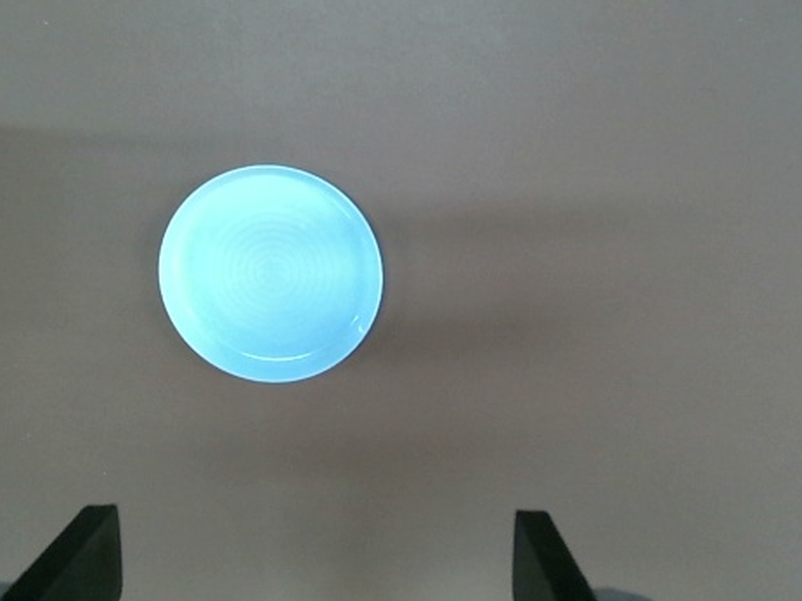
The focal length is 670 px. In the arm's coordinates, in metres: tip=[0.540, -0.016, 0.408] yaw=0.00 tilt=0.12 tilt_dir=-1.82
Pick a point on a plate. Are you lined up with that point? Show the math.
Plate: at (269, 255)
Going straight down, the gripper lands at: (364, 244)
Gap right in the picture: about -0.080 m
Gap up in the picture: about -0.009 m
Picture right, in the arm's axes = (cos(yaw), sin(yaw)) = (cos(0.00), sin(0.00)) = (1.000, 0.000)
Picture up, in the arm's axes = (-sin(yaw), cos(yaw)) = (0.000, 1.000)
Move = gap right * picture right + gap up * picture up = -0.080 * (1.000, 0.000) + (-0.009) * (0.000, 1.000) = (-0.080, -0.009) m
New position = tip + move = (0.540, -0.016) + (-0.080, -0.009) = (0.460, -0.025) m
Length of the move = sqrt((-0.080)^2 + (-0.009)^2) = 0.081 m
Lined up (within 0.02 m)? 0.081 >= 0.02, so no
